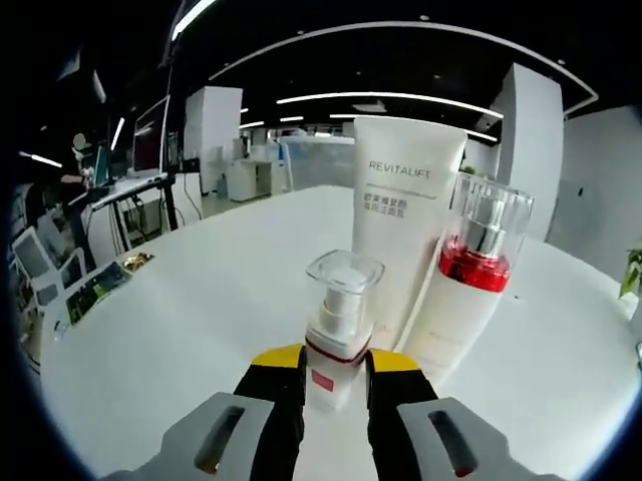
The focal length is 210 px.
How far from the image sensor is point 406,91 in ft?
11.240

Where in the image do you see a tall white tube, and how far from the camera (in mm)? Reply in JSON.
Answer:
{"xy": [401, 229], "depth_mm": 101}

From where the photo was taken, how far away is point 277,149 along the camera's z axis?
2.722 m

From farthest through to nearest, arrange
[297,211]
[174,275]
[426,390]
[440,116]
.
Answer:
[440,116] > [297,211] > [174,275] > [426,390]

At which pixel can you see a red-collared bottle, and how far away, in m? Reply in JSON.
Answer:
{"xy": [464, 292], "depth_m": 0.084}

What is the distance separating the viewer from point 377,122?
0.092 meters

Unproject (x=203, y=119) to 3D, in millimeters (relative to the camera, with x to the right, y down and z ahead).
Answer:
(-2575, -2586, 2968)

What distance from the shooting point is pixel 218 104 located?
306.8 cm

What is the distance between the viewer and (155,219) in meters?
1.886

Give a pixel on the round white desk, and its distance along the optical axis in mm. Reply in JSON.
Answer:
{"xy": [180, 330], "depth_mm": 173}

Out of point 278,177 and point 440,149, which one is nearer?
point 440,149

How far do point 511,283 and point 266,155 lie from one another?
3246 millimetres

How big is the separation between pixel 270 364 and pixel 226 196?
418.5 cm

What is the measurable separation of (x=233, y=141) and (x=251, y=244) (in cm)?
391.9

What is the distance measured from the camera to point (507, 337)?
0.607 ft

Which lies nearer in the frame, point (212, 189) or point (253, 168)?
point (253, 168)

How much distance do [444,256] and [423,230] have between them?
0.053ft

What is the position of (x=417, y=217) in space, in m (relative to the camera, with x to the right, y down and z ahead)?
(0.040, -0.016, 0.096)

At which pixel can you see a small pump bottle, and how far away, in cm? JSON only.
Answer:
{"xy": [337, 336], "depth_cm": 8.6}

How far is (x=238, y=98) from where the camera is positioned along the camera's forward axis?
334.5 centimetres

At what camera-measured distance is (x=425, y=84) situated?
2.901 m
